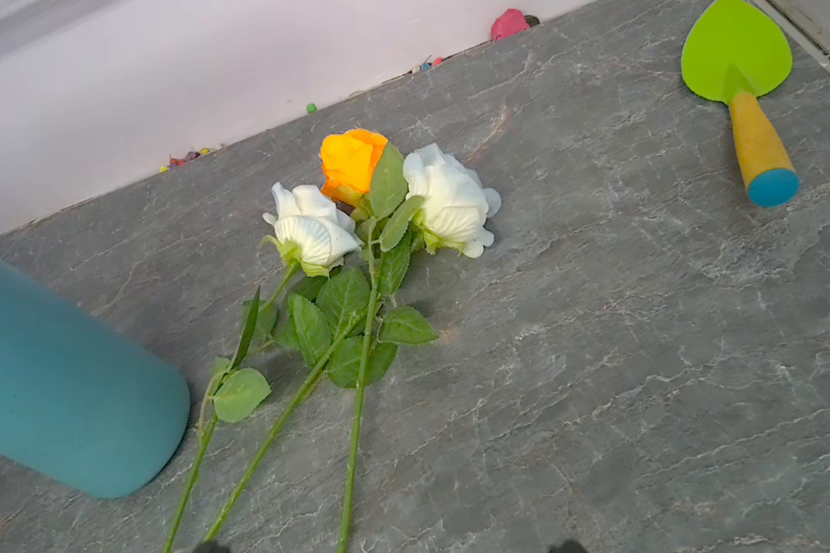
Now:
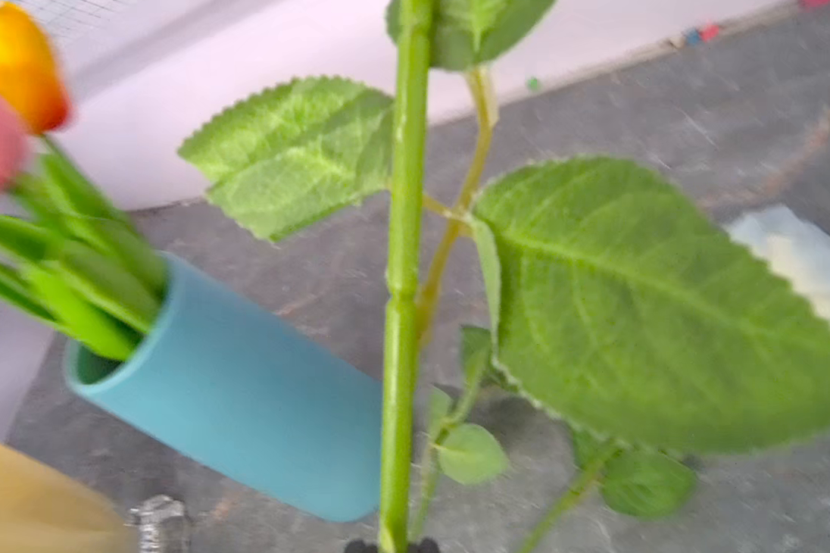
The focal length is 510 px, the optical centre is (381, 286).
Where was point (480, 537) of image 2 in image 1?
[253, 472]
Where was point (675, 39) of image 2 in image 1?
[414, 70]
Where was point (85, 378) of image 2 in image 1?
out of view
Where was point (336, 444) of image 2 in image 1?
[100, 398]
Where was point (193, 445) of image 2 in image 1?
out of view
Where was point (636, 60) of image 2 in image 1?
[382, 84]
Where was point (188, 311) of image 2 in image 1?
out of view
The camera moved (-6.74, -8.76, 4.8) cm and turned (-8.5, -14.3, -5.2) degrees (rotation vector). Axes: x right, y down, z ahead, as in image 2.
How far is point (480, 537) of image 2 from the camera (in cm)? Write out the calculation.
Match in image 1: (253, 472)
Lens distortion: small, but non-square pixels can throw off triangulation
Depth by eye ≈ 32.0 cm
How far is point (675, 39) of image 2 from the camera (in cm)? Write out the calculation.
Match in image 1: (414, 70)
Lens distortion: small, but non-square pixels can throw off triangulation
Depth by eye ≈ 42.9 cm
